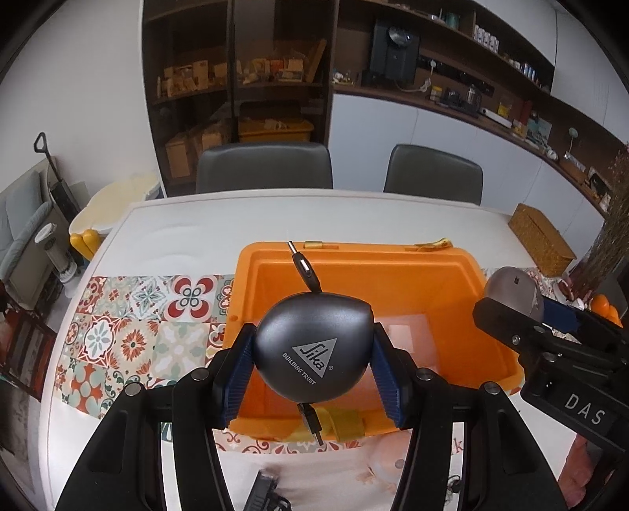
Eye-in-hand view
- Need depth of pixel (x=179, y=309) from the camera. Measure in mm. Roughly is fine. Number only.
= 359
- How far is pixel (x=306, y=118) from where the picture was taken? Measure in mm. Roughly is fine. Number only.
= 1216
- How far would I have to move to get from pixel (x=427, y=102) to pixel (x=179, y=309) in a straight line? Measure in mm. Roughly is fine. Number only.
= 1291
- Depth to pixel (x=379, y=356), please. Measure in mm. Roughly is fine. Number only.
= 94
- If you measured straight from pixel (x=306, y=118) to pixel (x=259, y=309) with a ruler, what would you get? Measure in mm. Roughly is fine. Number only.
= 1321
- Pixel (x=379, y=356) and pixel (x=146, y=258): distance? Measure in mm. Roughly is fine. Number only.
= 513
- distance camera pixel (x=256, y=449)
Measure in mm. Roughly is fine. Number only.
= 229
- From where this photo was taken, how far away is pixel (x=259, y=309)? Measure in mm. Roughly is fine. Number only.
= 257
